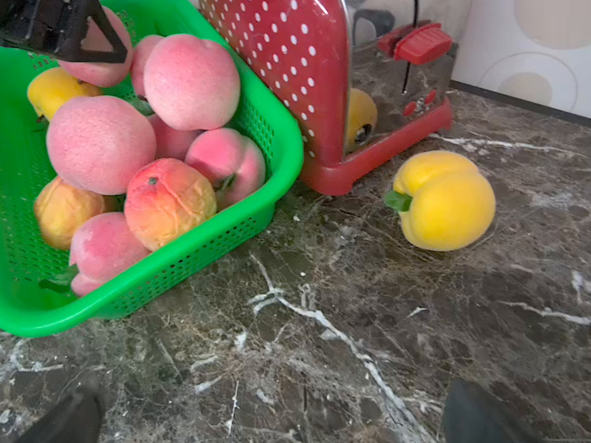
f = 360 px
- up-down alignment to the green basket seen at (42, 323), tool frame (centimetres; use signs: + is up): -8.8
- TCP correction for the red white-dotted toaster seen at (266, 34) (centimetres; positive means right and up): [-1.1, 6.6]
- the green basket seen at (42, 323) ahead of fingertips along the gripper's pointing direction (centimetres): 11.4
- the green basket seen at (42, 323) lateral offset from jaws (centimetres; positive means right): -15.6
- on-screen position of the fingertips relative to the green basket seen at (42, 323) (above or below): below
